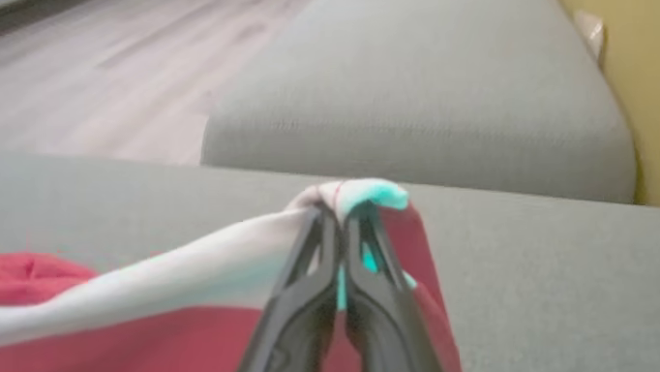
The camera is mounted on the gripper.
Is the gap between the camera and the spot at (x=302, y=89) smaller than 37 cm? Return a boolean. False
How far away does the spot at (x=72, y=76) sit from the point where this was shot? Approx. 174.8 cm.
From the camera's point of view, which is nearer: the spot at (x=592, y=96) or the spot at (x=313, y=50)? The spot at (x=592, y=96).
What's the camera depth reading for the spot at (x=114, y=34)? Approx. 214.0 cm.
